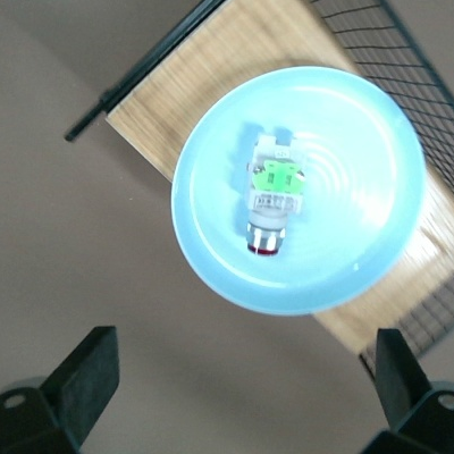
Q: how should u move the fingers to reach the plate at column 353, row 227 (side, height, depth)
(in centimeters) Leave out the unit. Use signs: + is right and up and forward.
A: (6.9, 1.6, 17.0)
